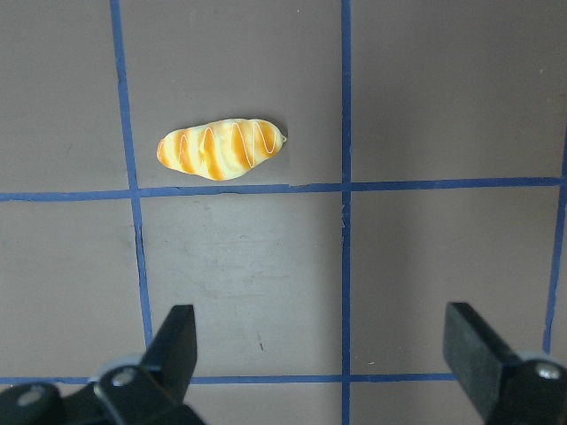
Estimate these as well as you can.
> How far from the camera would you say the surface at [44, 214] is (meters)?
I'd say 0.479 m.
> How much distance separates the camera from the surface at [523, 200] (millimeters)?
About 460 mm.
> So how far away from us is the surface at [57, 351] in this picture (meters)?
Depth: 0.517 m.
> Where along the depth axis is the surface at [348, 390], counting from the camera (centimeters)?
It's about 51.8 cm away.
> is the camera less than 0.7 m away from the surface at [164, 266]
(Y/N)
Y
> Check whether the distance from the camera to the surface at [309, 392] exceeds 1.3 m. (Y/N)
N
